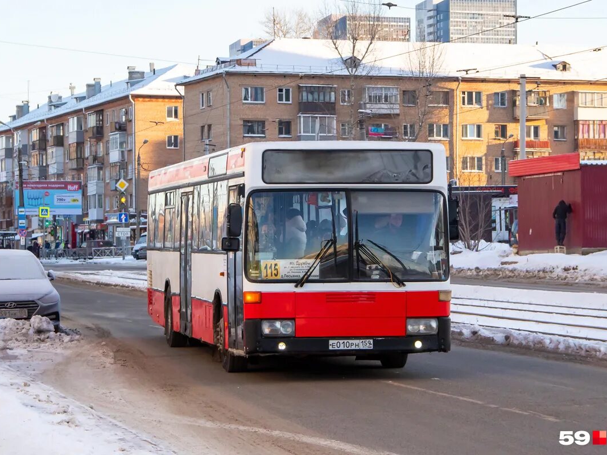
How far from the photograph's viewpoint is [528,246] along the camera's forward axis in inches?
1594

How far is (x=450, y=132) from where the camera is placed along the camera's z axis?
7522 cm

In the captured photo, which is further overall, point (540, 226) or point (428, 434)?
point (540, 226)

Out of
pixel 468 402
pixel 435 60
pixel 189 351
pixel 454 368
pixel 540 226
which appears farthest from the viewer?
pixel 435 60

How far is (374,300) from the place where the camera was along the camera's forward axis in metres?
10.9

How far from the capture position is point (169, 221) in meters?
15.5

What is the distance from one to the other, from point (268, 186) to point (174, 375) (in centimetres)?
252

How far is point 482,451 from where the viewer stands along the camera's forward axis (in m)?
7.22

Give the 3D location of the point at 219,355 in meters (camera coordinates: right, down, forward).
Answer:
(-1.08, 1.64, 13.60)

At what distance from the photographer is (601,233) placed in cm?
3626

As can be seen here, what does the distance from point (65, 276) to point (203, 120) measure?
38433mm

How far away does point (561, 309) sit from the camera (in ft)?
66.7

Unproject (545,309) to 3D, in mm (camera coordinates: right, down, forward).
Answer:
(4639, 1577, 20301)

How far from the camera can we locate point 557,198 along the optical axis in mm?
38134

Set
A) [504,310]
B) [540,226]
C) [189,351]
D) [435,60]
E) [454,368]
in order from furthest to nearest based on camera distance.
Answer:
[435,60], [540,226], [504,310], [189,351], [454,368]

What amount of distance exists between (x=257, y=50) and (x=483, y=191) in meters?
25.2

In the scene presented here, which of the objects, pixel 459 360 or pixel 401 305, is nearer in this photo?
pixel 401 305

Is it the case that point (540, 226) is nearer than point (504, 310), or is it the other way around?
point (504, 310)

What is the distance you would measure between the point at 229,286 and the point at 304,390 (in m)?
1.64

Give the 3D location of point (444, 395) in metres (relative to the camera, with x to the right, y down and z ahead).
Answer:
(1.33, 1.59, 10.00)

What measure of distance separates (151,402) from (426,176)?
12.3 ft

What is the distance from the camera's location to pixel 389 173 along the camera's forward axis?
11209 mm

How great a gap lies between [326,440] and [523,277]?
2752cm
